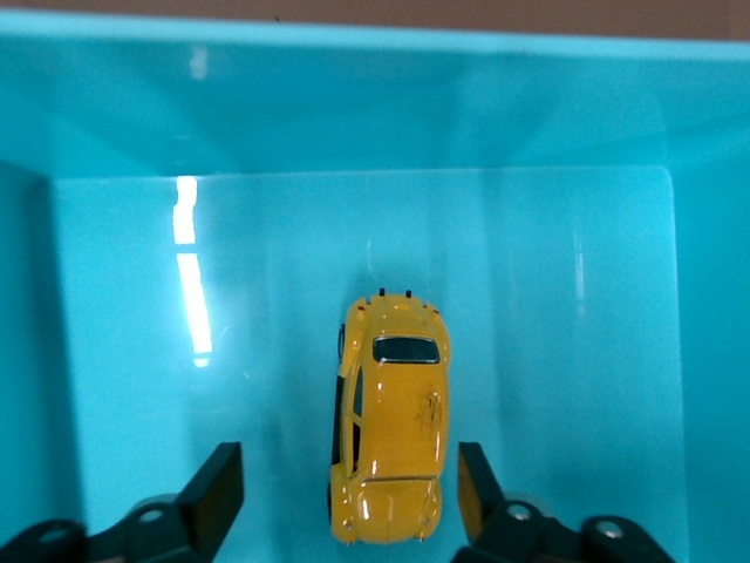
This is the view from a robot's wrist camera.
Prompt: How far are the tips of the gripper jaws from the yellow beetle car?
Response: 0.043 metres

